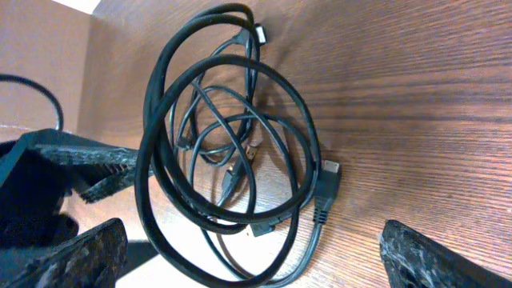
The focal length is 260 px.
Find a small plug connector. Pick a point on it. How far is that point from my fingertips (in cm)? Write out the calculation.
Where the fingertips would meet: pixel (253, 238), depth ≈ 9.5 cm
Small plug connector: pixel (330, 176), depth ≈ 18.3 cm
Forward = object depth - fingertip depth = 18.3 - 9.5 = 8.8 cm
Right of the fingertips ≈ 5.4 cm
Down from the fingertips ≈ -1.1 cm
Distance = √(forward² + right² + down²) = √(8.8² + 5.4² + (-1.1)²) = 10.4 cm
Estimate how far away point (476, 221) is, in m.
0.13
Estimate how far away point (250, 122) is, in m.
0.25
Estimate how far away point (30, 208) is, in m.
0.16
